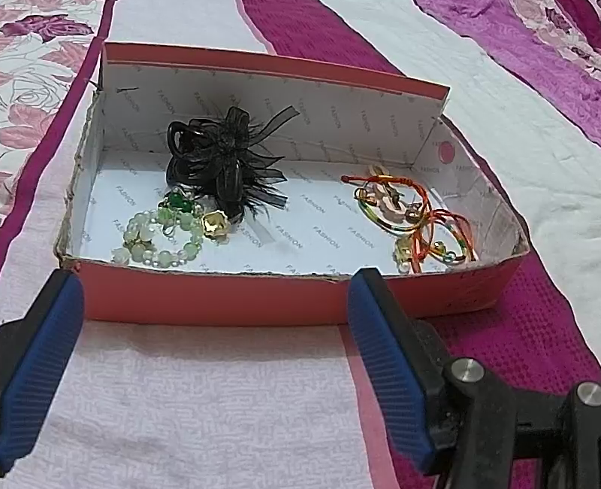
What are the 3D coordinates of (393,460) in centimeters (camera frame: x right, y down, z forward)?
(4.8, 10.4, 20.4)

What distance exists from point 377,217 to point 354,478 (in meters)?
0.188

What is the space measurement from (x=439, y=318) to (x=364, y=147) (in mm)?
163

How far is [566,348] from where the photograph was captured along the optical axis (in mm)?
277

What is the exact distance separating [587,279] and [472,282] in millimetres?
156

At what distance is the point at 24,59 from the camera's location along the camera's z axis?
1.232ft

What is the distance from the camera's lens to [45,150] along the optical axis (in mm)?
291

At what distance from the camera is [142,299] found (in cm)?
20.9

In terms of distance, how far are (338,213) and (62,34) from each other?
1.291 feet

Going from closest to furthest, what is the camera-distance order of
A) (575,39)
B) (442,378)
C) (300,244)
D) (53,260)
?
(442,378) < (53,260) < (300,244) < (575,39)

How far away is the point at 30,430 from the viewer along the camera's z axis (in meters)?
0.069

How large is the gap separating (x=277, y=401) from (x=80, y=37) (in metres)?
0.443

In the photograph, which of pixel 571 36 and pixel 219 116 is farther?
pixel 571 36

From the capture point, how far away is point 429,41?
0.732m

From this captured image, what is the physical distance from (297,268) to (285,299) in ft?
0.190

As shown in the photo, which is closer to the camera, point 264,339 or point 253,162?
point 264,339

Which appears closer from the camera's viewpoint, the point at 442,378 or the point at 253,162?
the point at 442,378

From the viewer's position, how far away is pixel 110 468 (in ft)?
0.552

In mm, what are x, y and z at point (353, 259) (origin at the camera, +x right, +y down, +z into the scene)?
(34, 10, 298)

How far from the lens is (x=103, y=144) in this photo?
12.28 inches

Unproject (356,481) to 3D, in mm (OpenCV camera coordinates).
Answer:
(30, 109, 192)

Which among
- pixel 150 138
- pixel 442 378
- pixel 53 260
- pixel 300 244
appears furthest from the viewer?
pixel 150 138

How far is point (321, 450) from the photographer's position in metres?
0.201
